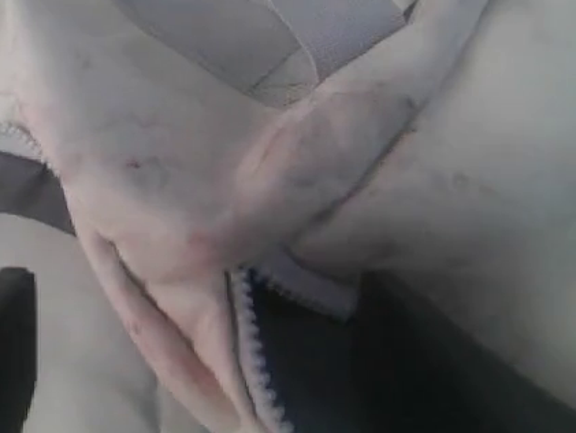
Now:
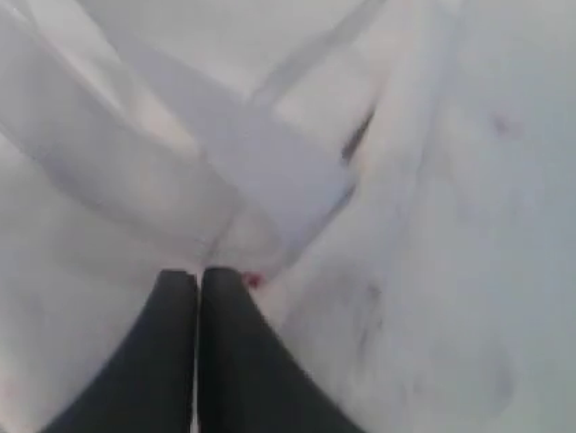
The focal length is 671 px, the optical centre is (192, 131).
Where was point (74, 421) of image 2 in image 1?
on the gripper
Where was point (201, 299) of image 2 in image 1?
on the gripper
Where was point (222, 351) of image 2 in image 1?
on the gripper
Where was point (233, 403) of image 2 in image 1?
on the gripper
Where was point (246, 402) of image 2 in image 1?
on the gripper
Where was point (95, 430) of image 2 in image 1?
on the gripper
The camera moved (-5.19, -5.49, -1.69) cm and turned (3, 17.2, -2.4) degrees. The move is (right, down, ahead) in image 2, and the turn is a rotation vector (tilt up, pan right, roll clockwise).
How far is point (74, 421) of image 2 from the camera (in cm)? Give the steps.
Match in image 1: it moves with the camera, so can't triangulate
Estimated depth ≈ 7.1 cm
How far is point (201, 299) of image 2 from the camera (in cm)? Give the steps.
Match in image 1: it moves with the camera, so can't triangulate
Estimated depth ≈ 10.3 cm
